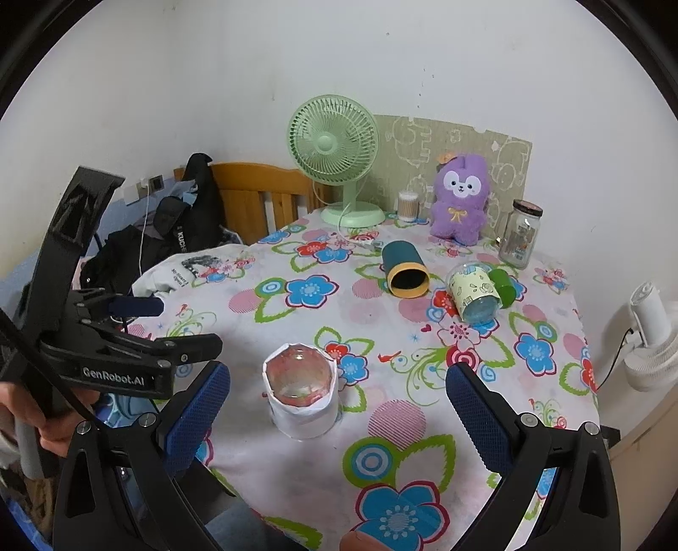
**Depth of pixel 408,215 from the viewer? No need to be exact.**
68 cm

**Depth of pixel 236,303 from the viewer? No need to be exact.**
40 cm

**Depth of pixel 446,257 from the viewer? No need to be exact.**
52 cm

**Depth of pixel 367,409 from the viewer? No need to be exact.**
25 cm

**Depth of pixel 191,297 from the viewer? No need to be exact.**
41 cm

